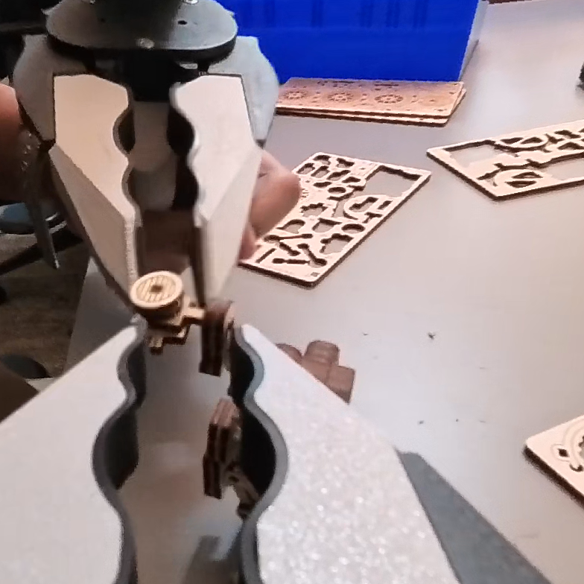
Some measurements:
Guess how far pixel (356,109) is from the lens.
Options: 37.2 centimeters | 24.4 centimeters | 16.0 centimeters | 56.8 centimeters
56.8 centimeters
distance from pixel (345,506) to pixel (65,311)?
Options: 81.0 centimeters | 160.9 centimeters
160.9 centimeters
In this picture, how far from the camera is pixel (464,270)?
Options: 35.6 centimeters | 19.9 centimeters | 11.1 centimeters | 6.2 centimeters
35.6 centimeters
Tell me whether pixel (582,9) is closer to the camera than pixel (65,311).
Options: Yes | No
Yes
Say the depth of pixel (471,170).
Options: 21.0 centimeters | 9.6 centimeters | 46.0 centimeters
46.0 centimeters
Is pixel (345,506) less than 6 centimeters away from where the picture was taken?
Options: Yes | No
No
At what distance from the camera does pixel (419,188) appear?
Options: 22.4 centimeters | 5.7 centimeters | 44.5 centimeters | 11.3 centimeters
44.5 centimeters
So how far is pixel (471,170) from pixel (356,109)?
Options: 7.3 centimeters | 14.7 centimeters
14.7 centimeters
